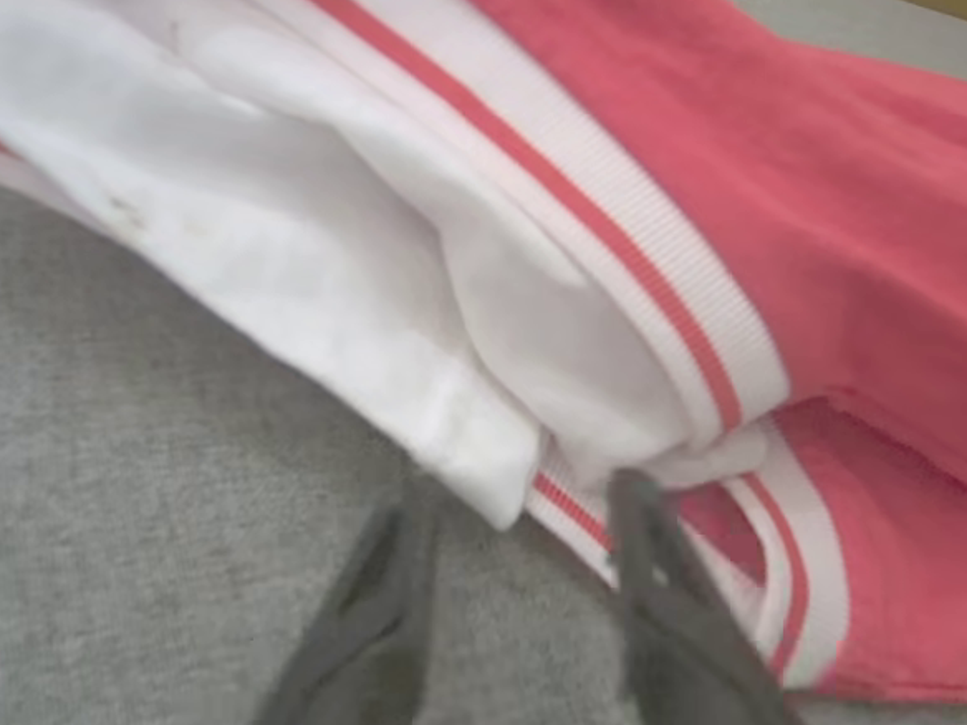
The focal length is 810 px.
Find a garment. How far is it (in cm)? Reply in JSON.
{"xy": [625, 234], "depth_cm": 10.7}
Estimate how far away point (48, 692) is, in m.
0.09
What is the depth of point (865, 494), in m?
0.14
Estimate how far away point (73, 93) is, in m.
0.10
